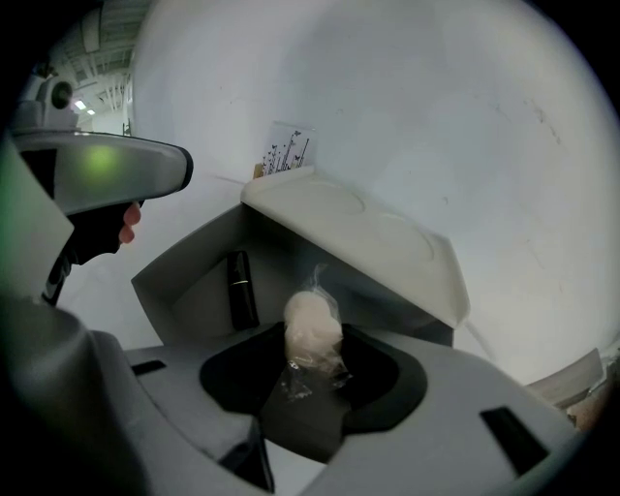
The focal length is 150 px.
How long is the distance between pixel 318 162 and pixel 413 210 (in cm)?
16.5

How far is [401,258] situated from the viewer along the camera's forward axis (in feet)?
0.43

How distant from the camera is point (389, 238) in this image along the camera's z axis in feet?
0.49

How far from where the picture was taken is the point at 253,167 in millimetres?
292

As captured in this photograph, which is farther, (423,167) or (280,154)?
(280,154)

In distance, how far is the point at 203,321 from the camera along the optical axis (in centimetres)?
10.9

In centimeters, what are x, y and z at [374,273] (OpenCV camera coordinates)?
(5.1, 1.9, 11.3)

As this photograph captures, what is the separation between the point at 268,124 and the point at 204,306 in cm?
31.0

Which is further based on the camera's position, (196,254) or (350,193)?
(350,193)

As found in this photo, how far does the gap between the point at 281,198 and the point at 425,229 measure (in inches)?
8.14

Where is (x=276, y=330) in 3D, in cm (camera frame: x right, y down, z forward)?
(-2.2, 5.0, 8.3)

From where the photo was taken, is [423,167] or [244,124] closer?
[423,167]

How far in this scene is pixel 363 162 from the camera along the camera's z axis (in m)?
0.18

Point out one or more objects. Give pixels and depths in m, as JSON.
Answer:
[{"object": "black lipstick", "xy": [240, 288], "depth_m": 0.124}, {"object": "open box", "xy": [184, 290], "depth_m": 0.119}]

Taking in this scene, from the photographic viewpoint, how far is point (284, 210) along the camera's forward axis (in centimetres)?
13.9

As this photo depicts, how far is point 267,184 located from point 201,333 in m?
0.17

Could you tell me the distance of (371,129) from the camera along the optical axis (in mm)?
154

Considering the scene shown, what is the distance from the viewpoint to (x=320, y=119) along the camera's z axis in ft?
0.58
